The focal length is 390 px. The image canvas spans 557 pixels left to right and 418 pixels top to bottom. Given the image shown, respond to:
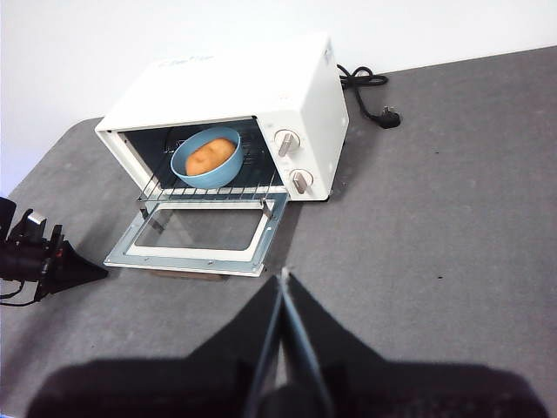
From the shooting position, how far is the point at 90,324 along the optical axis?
2.082ft

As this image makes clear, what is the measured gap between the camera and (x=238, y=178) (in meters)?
0.69

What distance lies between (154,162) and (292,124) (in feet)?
0.99

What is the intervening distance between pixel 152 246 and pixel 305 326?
0.67m

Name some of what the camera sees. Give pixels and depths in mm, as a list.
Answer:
- potato (209, 155): 635 mm

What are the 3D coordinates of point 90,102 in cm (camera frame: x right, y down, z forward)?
(-54.9, -29.6, 110.7)

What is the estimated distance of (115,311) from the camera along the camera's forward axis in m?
0.64

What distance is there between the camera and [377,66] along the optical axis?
0.88 meters

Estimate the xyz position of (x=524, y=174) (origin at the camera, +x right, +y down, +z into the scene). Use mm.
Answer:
(353, -49, 583)

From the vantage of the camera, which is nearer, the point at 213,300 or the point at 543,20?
the point at 213,300

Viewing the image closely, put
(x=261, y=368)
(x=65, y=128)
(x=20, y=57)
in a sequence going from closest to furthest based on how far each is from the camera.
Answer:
(x=261, y=368) → (x=20, y=57) → (x=65, y=128)

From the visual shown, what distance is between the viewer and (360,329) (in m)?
0.50

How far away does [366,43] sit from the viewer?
0.84 m

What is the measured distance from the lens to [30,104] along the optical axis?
1159 mm

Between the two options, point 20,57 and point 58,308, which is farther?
point 20,57

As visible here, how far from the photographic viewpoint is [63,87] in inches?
42.90

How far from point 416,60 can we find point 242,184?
0.48 m

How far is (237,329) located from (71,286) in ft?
2.32
